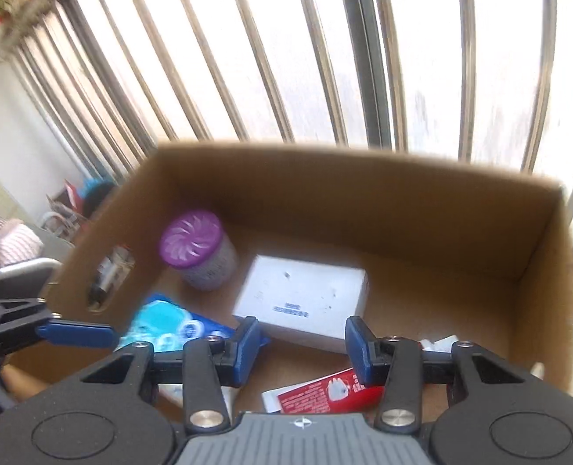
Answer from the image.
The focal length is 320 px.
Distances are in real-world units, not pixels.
distance from point [232, 343] to point [214, 152] is roughly 24 centimeters
The direct distance between point [396, 113] and point [568, 125] works out to 33 centimeters.
distance from point [255, 212] to point [314, 231] is roughly 7 centimeters
Between point [396, 113] and point [255, 212], the one more in the foreground is point [255, 212].
Point [232, 343] has a depth from the camera of 10 centimeters.
The distance between the camera and point [207, 59] comes out to 60 centimeters.
